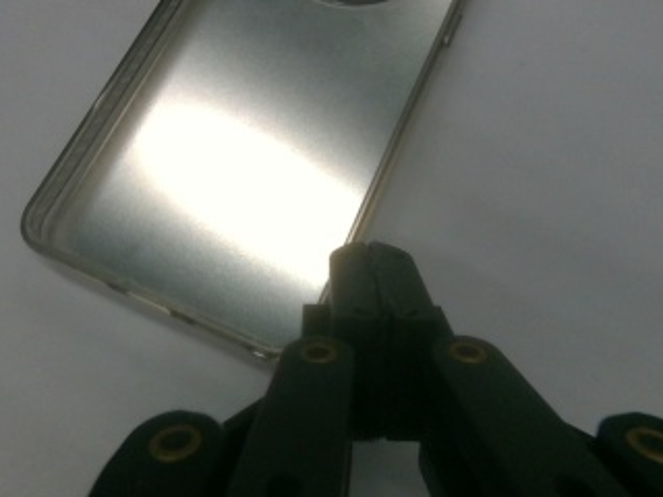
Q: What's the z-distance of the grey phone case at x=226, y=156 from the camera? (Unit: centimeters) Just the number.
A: 12.6
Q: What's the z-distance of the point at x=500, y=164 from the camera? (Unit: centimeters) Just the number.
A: 12.2
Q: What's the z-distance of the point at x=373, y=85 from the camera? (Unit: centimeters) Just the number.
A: 13.1
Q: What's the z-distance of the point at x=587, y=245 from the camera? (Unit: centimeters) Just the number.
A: 11.5
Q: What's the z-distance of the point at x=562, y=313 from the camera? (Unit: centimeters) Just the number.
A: 11.1
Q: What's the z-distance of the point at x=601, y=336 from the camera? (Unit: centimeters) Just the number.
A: 10.9
